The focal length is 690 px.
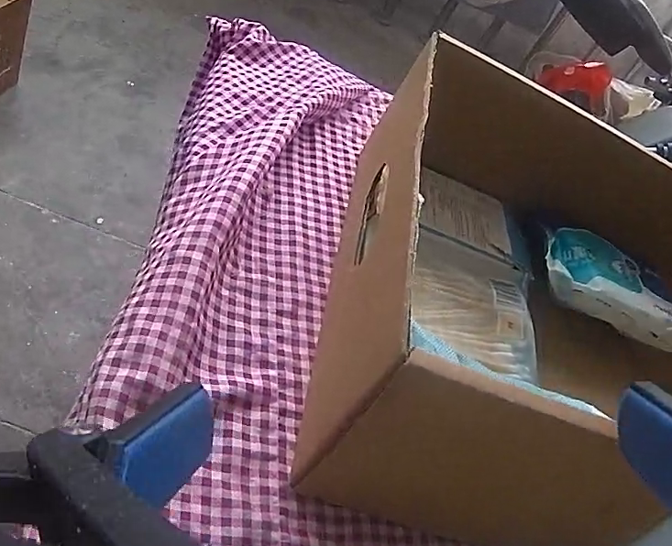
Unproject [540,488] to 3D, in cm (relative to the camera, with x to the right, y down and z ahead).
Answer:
(8.8, 9.7, 28.2)

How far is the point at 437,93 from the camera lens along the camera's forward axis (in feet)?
1.517

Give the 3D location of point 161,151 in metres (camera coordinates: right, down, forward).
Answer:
(-0.299, -0.202, 1.126)

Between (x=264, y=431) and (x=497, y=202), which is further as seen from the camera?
(x=497, y=202)

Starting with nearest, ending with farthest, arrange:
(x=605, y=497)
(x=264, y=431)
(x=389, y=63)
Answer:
(x=605, y=497) < (x=264, y=431) < (x=389, y=63)

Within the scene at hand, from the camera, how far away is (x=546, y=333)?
0.459 m

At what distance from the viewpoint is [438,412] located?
25.1 centimetres

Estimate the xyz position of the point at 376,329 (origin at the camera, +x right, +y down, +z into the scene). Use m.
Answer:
(0.016, 0.023, 0.275)

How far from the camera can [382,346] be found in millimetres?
258

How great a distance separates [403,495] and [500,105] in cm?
28.6

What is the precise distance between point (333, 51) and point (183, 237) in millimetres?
1372

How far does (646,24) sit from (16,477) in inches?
56.77

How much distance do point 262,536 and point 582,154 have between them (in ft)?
1.152

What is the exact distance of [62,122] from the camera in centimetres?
106.5

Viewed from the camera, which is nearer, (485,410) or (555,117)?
(485,410)

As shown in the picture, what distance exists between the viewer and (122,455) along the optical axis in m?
0.105

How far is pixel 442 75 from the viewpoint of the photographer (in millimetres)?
452

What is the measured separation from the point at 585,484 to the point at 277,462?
0.142m

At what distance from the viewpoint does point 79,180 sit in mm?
1005

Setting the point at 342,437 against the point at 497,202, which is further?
the point at 497,202

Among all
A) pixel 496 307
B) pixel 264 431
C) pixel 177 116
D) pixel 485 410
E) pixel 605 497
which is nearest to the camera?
pixel 485 410

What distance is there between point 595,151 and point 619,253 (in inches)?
3.40

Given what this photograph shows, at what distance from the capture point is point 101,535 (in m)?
0.076
